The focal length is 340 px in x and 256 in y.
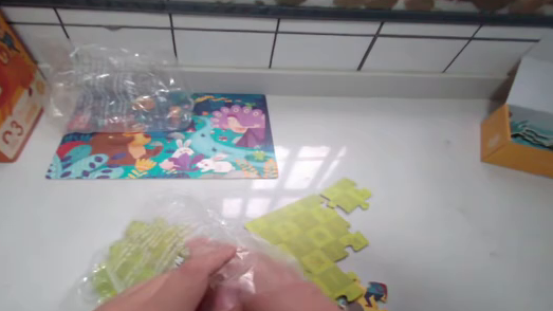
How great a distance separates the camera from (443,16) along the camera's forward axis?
52.9 centimetres

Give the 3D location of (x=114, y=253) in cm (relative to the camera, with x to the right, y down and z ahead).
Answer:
(-15.9, 12.7, 31.1)

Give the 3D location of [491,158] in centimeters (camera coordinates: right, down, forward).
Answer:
(32.5, 0.8, 55.0)

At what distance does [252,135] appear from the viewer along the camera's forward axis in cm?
52.7

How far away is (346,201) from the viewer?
0.456 meters

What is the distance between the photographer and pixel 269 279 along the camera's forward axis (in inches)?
9.46

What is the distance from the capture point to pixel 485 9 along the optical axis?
0.526m

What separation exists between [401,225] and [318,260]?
131 millimetres

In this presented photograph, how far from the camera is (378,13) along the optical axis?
50.6 centimetres

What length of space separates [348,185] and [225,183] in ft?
0.560

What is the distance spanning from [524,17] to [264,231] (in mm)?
553

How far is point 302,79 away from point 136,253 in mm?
520

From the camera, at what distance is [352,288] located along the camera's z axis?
364 mm

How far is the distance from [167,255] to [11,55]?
1.382 feet

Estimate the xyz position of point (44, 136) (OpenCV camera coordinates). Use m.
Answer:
(-0.336, -0.037, 0.464)

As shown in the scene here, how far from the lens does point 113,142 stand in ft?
1.566

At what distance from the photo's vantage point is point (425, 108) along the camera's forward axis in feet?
2.151
